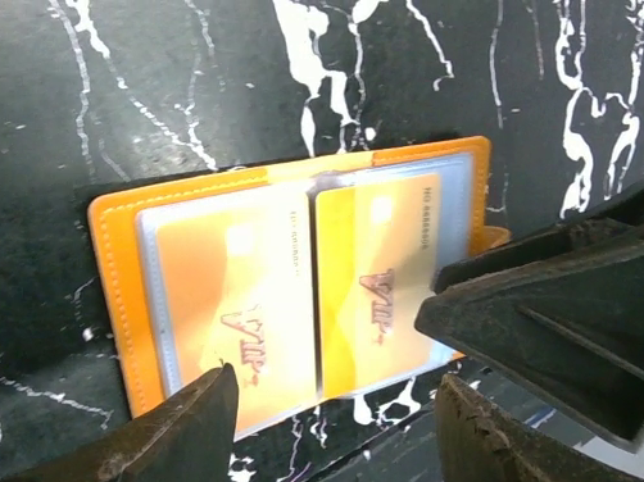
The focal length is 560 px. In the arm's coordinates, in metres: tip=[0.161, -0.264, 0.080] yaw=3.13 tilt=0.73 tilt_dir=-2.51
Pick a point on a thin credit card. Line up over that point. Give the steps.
Thin credit card: at (223, 244)
Going straight down, the gripper lands at: (238, 305)
Error right in the picture ≈ -0.002 m
Error up in the picture ≈ 0.022 m
Picture right, in the arm's axes = (cos(yaw), sin(yaw)) = (cos(3.13), sin(3.13)) = (-1.000, 0.012)
Picture up, in the arm's axes = (-sin(yaw), cos(yaw)) = (-0.012, -1.000)
Move = error right × picture right + error up × picture up = -0.002 × (-1.000, 0.012) + 0.022 × (-0.012, -1.000) = (0.002, -0.022) m
Goal = tip + move = (0.161, -0.264) + (0.002, -0.022) = (0.163, -0.286) m
Length of the move = √(0.002² + (-0.022)²) = 0.022 m
Lined up before moving (within 0.02 m)? 0.022 ≥ 0.02, so no
